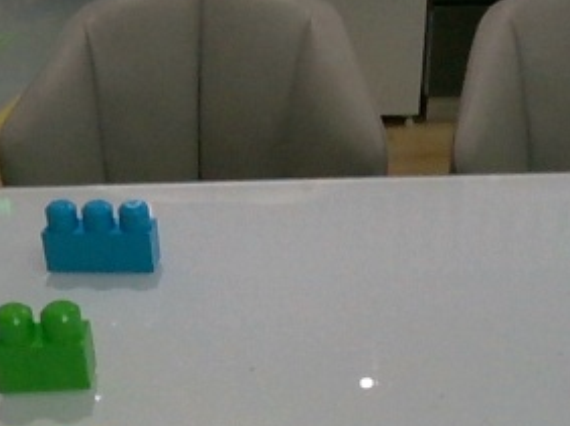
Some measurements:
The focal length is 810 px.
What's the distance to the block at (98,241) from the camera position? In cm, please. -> About 68.8 centimeters
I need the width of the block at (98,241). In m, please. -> About 0.062 meters
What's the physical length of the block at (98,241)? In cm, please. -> About 9.7 centimeters
